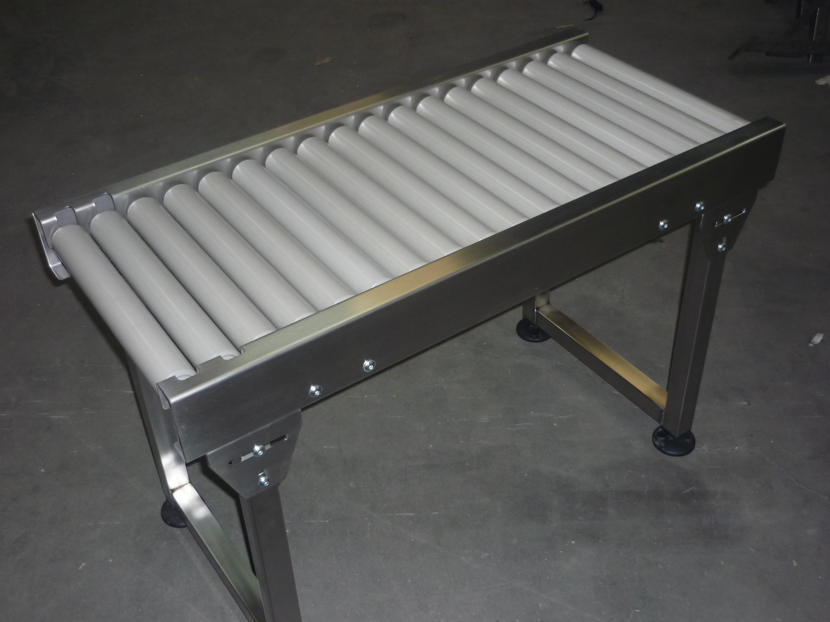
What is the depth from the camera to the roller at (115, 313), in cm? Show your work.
Edge pixels: (60, 228), (178, 378)
Real size across the line of sight ≈ 24.0 cm
Size in pixels = √((178 - 60)² + (378 - 228)²) = 191 px
Focal length ≈ 910 px
Distance from the camera = focal length × real size / size in pixels = 910 × 24.0 / 191 = 114.3 cm
